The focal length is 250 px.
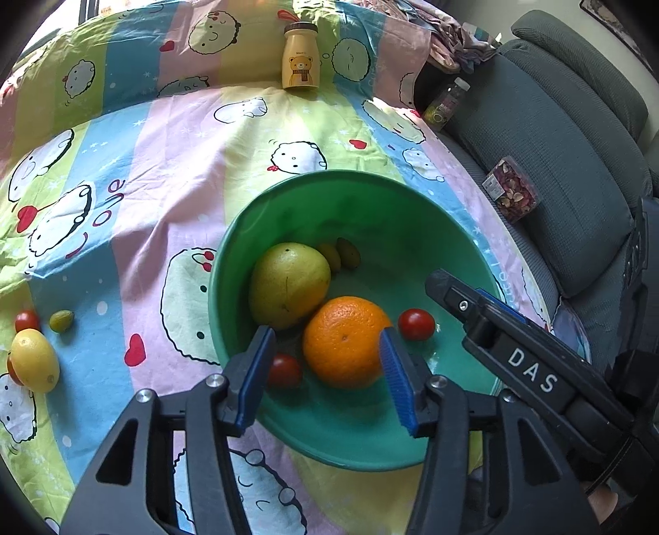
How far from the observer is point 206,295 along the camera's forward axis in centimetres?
16.8

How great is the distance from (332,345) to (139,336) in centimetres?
14.7

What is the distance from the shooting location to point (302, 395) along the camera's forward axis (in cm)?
16.7

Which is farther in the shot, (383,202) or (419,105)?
(419,105)

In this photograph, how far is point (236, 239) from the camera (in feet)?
0.453

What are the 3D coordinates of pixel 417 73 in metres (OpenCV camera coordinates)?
(0.217, -0.492, 0.467)

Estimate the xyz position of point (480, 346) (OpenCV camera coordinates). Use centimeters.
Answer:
(5.6, 2.9, 7.9)

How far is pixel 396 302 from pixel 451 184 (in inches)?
11.63

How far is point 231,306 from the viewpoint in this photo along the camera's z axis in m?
0.134

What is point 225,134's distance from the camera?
0.823 feet

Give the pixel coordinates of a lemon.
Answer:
(35, 360)

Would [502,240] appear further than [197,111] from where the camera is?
Yes

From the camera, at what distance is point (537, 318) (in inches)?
12.94

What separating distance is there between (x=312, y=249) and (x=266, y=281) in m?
0.041

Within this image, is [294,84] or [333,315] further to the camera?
[294,84]

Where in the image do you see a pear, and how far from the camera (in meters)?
(288,284), 0.157 meters

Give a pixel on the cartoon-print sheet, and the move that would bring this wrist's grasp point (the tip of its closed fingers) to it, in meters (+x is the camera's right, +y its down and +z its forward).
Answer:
[173,157], offset (-0.177, -0.161, 0.094)

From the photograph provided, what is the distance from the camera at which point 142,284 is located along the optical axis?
0.161 meters

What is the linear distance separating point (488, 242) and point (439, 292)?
0.294 meters

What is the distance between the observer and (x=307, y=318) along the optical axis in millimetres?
173
